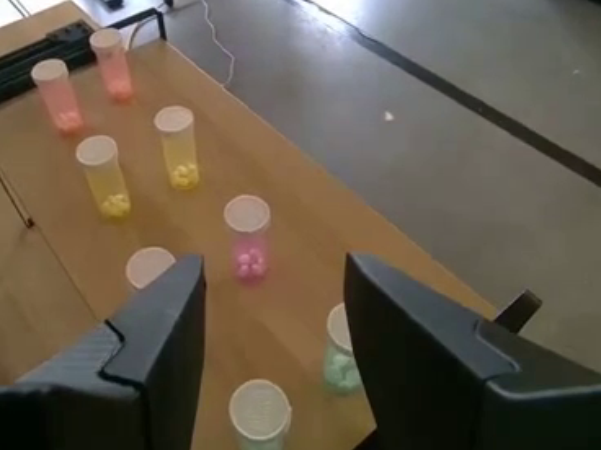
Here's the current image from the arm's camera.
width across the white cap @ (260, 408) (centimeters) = 2.6
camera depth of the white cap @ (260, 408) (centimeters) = 22.9
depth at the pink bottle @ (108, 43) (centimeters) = 42.5
